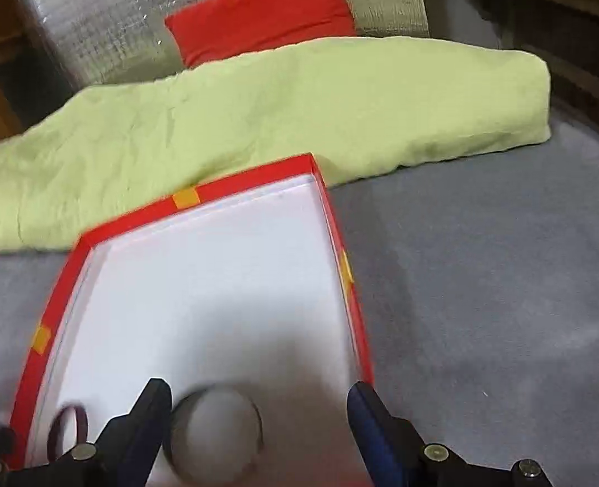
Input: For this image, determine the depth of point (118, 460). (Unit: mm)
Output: ~62 mm.
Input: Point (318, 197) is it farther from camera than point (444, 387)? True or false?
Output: True.
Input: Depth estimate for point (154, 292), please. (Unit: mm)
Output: ~262 mm.
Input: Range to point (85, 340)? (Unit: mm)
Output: ~243 mm.
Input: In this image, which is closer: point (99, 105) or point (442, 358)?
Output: Point (442, 358).
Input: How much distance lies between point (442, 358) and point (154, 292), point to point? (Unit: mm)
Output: ~223 mm.
